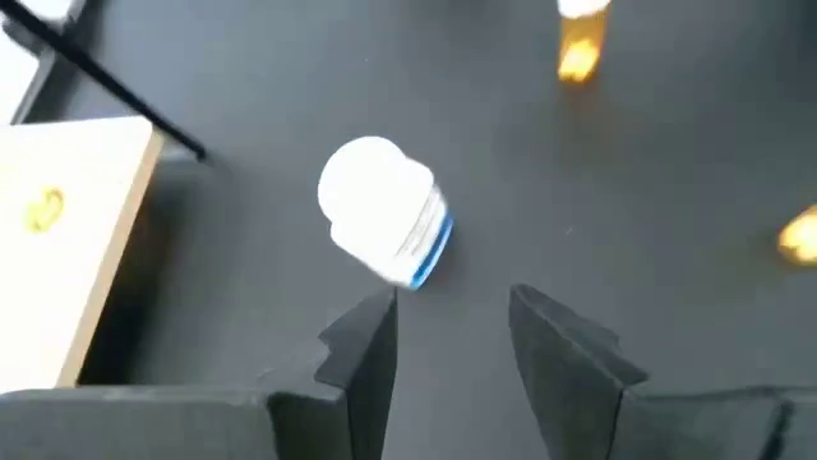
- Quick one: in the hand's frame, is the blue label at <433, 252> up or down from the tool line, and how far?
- down by 3.1 centimetres
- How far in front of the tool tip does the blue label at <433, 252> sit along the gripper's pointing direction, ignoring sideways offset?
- approx. 11.2 centimetres
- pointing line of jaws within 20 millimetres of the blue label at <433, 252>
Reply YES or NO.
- NO
